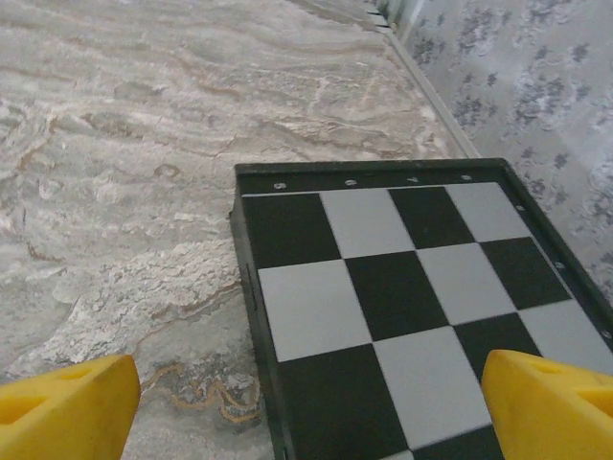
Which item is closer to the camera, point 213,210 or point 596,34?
point 213,210

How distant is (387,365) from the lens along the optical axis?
14.8 cm

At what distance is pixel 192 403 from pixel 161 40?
0.280 m

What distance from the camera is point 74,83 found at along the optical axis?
25.2cm

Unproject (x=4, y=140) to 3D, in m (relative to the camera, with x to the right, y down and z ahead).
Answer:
(-0.174, -0.052, 0.213)

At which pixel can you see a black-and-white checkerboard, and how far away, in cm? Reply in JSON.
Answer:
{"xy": [413, 287], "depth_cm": 17.3}

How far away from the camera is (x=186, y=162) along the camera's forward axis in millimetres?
237

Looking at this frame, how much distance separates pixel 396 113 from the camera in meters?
0.325

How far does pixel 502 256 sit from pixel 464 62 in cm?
30.7

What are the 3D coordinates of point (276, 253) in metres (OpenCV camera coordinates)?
(-0.014, 0.010, 0.166)

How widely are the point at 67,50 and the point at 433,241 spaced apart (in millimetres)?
287

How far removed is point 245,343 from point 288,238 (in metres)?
0.056

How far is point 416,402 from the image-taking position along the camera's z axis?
0.142 m

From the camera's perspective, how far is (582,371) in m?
0.077

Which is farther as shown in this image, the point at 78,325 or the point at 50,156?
the point at 50,156

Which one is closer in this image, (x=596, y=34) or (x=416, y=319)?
(x=416, y=319)

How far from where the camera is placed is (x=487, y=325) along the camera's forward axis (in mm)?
170

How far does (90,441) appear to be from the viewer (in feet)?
0.248
